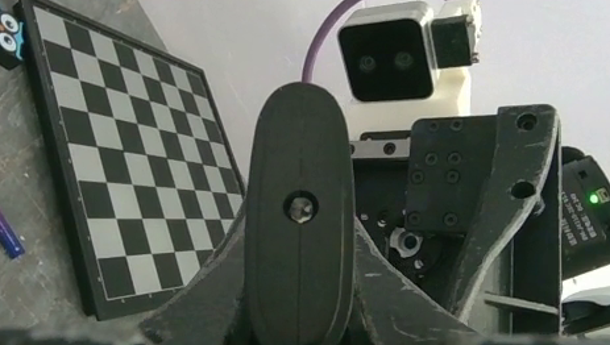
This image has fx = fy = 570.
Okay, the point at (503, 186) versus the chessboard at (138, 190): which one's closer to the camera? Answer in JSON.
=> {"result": "point at (503, 186)"}
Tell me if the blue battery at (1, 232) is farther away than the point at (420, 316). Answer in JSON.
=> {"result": true}
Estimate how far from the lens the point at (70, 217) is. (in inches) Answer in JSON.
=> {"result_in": 19}
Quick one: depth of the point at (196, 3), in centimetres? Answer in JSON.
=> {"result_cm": 79}
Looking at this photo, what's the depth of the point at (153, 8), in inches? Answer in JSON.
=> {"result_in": 31}
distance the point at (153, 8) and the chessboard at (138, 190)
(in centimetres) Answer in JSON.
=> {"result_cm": 35}
